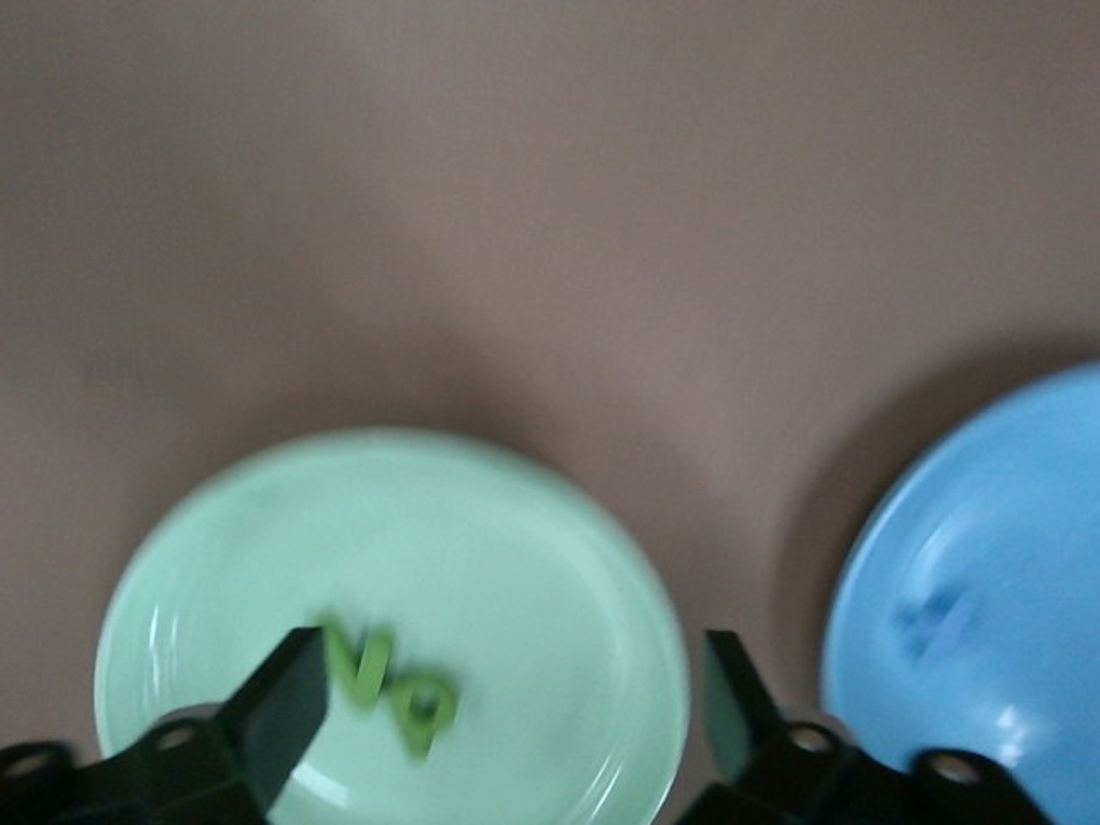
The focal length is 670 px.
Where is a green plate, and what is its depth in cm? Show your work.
Location: (506, 585)
Endpoints: (105, 627), (678, 627)
Size in pixels = 678 - 105 = 573 px
Actual size ≈ 18.3 cm
Distance = focal length × actual size / size in pixels = 670 × 18.3 / 573 = 21.4 cm
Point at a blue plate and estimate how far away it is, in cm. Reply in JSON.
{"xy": [965, 631], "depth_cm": 24.6}
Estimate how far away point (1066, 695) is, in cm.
25.2
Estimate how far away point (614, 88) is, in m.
0.209
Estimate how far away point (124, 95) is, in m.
0.203
